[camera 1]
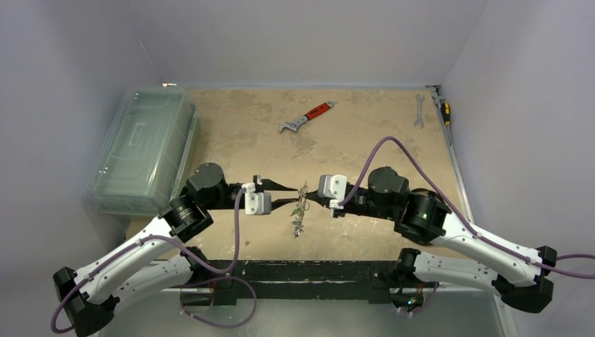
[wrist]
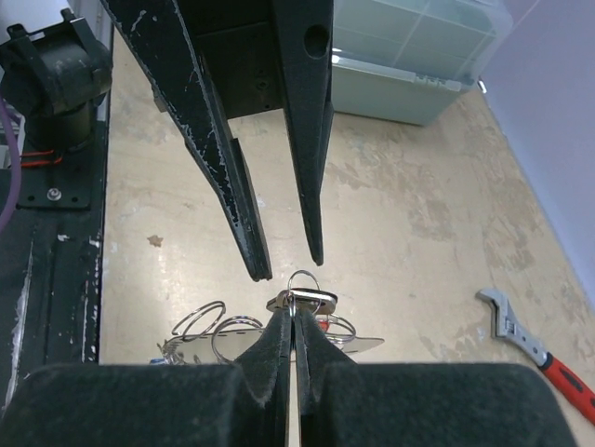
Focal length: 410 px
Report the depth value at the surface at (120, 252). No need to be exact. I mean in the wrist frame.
about 431 millimetres
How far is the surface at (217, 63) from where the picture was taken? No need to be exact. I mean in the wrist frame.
about 140 millimetres
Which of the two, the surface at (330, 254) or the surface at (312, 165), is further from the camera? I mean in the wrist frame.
the surface at (330, 254)
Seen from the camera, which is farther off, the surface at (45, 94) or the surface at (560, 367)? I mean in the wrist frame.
the surface at (560, 367)
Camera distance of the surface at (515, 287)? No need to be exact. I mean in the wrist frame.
about 598 millimetres
